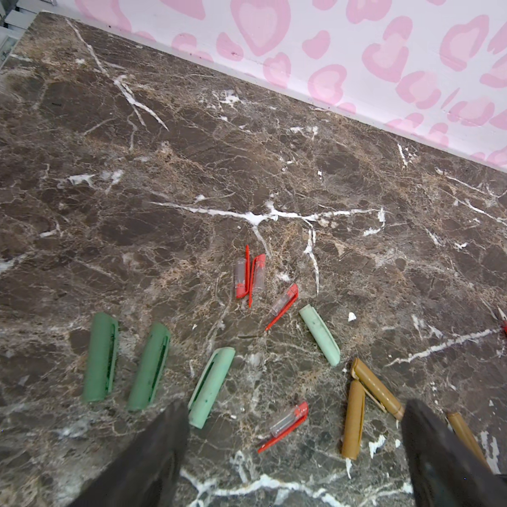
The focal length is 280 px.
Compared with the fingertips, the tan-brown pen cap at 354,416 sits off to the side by 5 centimetres to the right.
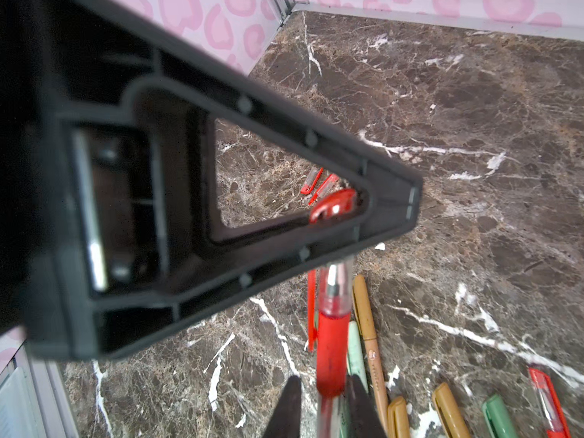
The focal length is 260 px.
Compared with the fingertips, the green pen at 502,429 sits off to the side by 14 centimetres to the right.
